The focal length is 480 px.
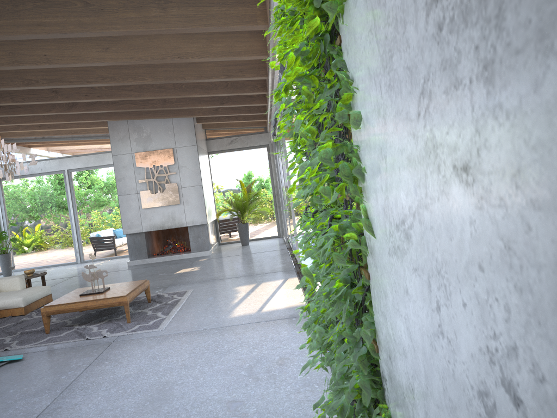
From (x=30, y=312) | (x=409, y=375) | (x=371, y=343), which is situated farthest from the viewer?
(x=30, y=312)

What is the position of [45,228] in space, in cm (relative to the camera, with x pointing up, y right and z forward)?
(-55, -663, 1371)

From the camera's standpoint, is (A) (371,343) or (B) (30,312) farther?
(B) (30,312)

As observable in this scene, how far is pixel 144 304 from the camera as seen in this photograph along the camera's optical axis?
686cm

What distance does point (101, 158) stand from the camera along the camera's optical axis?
44.7 feet

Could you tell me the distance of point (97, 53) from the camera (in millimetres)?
6254

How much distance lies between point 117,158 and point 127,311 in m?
6.55

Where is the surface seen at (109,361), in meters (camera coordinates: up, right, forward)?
(-1.43, -1.59, 4.53)

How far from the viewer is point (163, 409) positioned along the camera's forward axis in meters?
3.32

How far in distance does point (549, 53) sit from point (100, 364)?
4713 millimetres

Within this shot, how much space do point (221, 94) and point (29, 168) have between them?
781cm

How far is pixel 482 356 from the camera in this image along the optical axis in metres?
0.63

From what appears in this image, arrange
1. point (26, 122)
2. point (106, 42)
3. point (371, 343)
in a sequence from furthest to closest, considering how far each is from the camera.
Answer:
point (26, 122), point (106, 42), point (371, 343)

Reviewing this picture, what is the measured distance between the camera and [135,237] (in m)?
11.8

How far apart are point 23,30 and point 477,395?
572 cm

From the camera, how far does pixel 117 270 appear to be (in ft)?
36.6

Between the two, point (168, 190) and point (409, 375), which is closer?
point (409, 375)

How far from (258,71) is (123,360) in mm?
4775

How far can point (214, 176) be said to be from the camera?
45.2ft

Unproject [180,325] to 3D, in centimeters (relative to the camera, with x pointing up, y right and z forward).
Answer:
(-132, -111, 550)

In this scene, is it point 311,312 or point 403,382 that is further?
point 311,312

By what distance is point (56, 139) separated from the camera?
44.5 ft

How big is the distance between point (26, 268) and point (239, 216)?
252 inches
